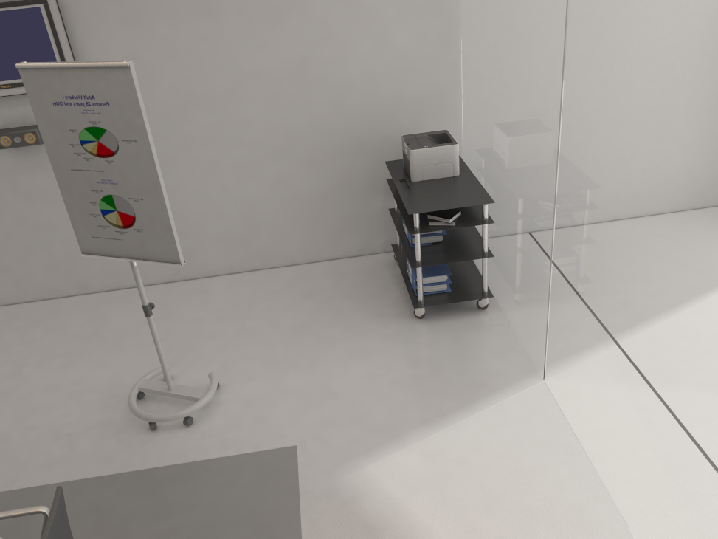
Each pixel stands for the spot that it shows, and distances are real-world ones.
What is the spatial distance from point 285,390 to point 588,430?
5.93ft

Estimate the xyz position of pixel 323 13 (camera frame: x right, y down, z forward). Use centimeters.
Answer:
(-25, -178, 456)

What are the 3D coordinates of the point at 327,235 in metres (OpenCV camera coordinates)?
(-0.26, -0.28, 5.41)

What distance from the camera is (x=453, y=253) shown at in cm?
450

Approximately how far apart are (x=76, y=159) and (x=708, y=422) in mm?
3064

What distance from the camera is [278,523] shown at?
10.6 feet

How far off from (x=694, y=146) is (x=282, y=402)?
2.74m

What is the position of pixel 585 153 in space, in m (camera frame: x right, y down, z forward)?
(1.01, -0.52, 2.93)

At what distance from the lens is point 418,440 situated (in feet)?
11.9

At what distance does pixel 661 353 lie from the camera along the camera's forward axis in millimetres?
2500

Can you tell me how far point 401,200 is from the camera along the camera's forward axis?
15.5ft

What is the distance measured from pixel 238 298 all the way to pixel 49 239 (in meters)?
1.55

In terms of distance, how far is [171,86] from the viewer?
184 inches

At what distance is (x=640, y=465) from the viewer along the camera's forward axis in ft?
9.25

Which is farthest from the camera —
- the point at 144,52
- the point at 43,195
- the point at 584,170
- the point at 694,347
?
the point at 43,195

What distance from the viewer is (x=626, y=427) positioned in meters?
2.90

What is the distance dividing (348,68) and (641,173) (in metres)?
2.80

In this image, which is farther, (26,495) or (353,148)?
(353,148)

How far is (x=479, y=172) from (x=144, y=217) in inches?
96.8

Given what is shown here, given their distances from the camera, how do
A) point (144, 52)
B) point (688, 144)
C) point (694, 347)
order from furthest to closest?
point (144, 52) > point (694, 347) > point (688, 144)

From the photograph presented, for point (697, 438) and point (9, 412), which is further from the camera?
point (9, 412)

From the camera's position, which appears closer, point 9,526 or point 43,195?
point 9,526

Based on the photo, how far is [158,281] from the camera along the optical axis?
543cm
